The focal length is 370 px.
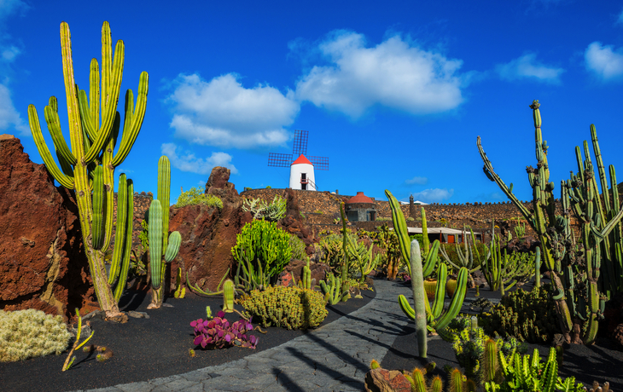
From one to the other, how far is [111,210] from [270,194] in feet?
105

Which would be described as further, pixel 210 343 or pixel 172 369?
pixel 210 343

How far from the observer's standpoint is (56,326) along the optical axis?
4258 millimetres

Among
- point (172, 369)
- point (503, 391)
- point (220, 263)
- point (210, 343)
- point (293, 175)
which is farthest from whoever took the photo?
point (293, 175)

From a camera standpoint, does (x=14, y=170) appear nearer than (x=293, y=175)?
Yes

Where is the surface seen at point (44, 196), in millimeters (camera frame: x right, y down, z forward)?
(-3734, 6, 5121)

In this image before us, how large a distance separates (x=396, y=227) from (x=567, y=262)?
2.01m

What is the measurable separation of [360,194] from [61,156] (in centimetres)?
3537

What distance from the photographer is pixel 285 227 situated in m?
14.5

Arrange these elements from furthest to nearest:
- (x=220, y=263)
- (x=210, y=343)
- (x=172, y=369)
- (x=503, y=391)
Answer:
1. (x=220, y=263)
2. (x=210, y=343)
3. (x=172, y=369)
4. (x=503, y=391)

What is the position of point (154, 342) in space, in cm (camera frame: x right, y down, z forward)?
(-204, 191, 477)

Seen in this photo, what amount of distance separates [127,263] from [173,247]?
0.96 metres

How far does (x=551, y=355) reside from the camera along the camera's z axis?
234 cm

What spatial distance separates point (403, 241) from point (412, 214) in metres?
34.6

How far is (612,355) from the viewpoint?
4027mm

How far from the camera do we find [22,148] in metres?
5.11

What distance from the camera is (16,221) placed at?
15.8 feet

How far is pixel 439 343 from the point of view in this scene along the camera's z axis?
4.75 m

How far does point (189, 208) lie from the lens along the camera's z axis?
339 inches

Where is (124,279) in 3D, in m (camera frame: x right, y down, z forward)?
(-2.99, 1.34, 5.83)

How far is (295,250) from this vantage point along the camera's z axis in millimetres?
11359

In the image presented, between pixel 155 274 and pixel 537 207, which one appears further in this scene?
pixel 155 274

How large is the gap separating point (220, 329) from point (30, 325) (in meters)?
2.07
